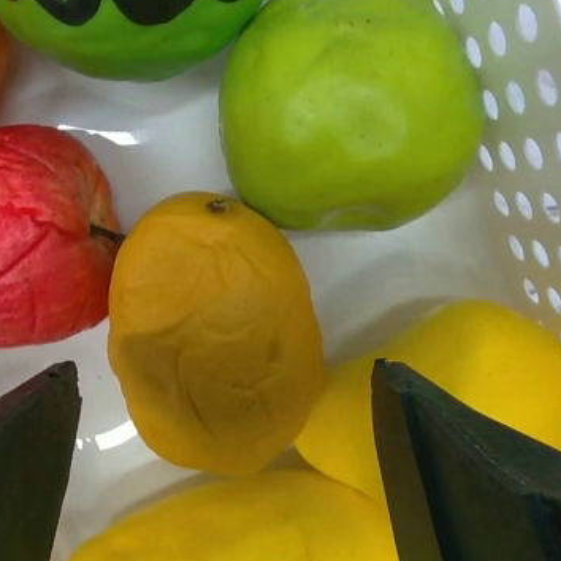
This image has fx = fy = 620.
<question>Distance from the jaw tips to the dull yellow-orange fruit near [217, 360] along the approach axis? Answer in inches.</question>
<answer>0.3</answer>
